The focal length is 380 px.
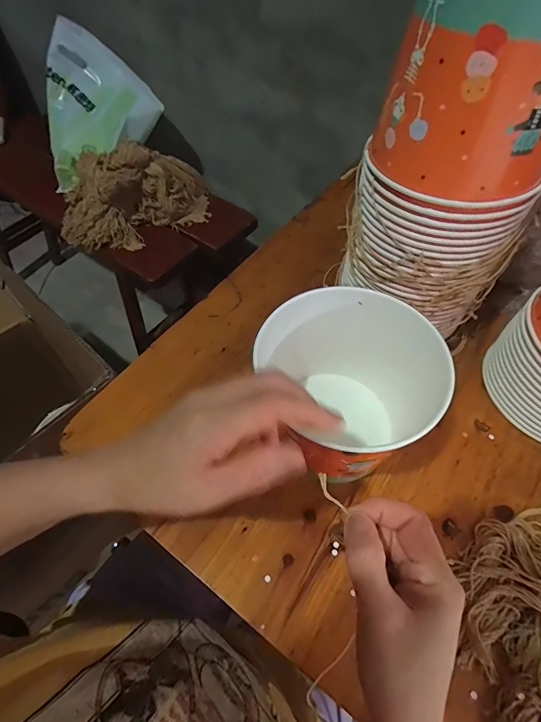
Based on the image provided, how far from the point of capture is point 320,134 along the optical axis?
0.884 meters

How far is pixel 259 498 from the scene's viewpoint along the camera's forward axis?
15.08 inches

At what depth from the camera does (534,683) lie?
0.289 meters

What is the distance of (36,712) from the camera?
0.195 meters

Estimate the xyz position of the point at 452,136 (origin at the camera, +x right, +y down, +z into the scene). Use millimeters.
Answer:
(138, -170, 295)

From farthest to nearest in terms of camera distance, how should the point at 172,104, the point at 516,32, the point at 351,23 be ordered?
the point at 172,104, the point at 351,23, the point at 516,32

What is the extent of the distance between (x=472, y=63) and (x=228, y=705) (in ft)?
1.645

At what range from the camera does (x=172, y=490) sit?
8.33 inches

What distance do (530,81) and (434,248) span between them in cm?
13.2

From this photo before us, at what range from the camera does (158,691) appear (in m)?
0.250

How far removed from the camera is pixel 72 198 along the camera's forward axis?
886 millimetres

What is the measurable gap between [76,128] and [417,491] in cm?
110.6

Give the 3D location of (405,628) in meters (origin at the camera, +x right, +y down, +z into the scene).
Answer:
(0.071, 0.142, 0.197)

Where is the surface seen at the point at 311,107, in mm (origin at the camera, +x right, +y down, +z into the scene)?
(89, -558, 851)

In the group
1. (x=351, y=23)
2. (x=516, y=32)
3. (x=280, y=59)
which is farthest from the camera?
(x=280, y=59)

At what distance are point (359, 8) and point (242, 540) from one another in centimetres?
89.8

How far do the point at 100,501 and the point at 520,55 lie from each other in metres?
0.390

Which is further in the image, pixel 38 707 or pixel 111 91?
pixel 111 91

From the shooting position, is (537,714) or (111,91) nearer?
(537,714)

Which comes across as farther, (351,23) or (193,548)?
(351,23)

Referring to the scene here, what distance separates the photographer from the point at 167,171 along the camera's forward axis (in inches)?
34.27

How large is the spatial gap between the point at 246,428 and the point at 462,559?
281mm

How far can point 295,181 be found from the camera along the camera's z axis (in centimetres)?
97.0
